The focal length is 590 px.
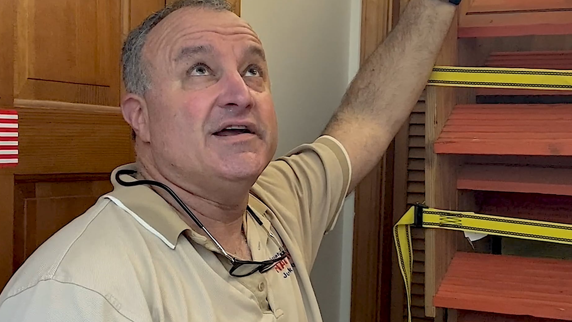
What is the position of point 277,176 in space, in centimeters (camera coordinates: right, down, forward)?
(-1, 3, 103)

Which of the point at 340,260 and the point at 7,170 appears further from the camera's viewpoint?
the point at 340,260

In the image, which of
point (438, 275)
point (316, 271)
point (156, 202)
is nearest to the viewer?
point (156, 202)

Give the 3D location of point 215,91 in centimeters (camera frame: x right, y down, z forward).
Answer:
(-10, -10, 81)

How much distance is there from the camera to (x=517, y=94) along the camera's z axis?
97cm

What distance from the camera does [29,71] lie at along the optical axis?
34.0 inches

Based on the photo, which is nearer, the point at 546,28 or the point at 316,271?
the point at 546,28

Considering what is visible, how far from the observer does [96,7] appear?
983 mm

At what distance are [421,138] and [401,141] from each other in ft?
0.17

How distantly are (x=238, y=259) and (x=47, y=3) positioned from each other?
48 cm

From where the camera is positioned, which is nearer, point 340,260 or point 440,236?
point 440,236

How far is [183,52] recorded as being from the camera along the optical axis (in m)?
0.81

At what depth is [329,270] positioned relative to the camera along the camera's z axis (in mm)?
1517

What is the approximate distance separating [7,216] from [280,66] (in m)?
0.66

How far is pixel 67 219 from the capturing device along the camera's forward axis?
964 mm

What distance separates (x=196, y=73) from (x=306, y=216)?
34 centimetres

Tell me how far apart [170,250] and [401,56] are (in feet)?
1.85

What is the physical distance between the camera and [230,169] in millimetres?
788

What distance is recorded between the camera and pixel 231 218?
2.84 feet

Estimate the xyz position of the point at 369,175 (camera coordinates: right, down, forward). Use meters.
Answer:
(0.21, 0.04, 1.52)

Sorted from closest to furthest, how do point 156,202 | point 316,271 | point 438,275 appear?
point 156,202 < point 438,275 < point 316,271

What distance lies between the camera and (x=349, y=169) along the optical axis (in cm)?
108

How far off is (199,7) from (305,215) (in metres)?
0.40
